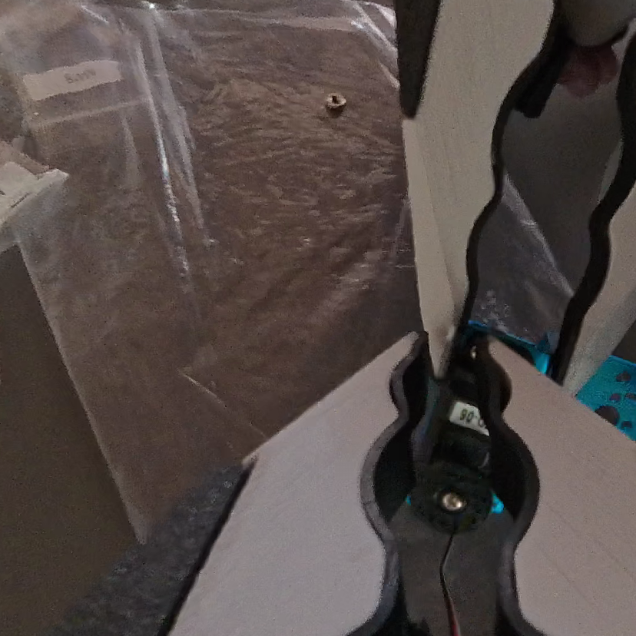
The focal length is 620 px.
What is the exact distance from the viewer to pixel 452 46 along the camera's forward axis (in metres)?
0.14

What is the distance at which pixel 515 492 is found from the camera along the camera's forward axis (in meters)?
0.10

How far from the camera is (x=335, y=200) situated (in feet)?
0.81

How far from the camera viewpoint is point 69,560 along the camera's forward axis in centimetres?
18.9

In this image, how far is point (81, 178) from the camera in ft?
0.79

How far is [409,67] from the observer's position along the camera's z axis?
0.471ft
